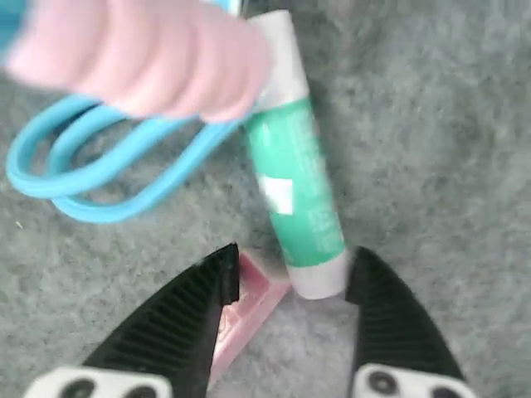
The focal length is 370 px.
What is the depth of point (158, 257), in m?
0.135
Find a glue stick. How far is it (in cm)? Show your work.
Position in the image: (286, 153)
Edge pixels: (253, 165), (320, 149)
Apparent size = sqrt((320 - 253)^2 + (165 - 149)^2) = 69 px
Real size: about 2.1 cm
Depth = focal length * real size / apparent size = 370 * 2.1 / 69 = 11.3 cm
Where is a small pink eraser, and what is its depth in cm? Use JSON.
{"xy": [262, 288], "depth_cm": 12.9}
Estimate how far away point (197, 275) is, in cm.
11.3
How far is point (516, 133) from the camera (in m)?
0.122
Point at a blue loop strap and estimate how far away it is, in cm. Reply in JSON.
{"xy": [61, 184], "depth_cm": 11.0}
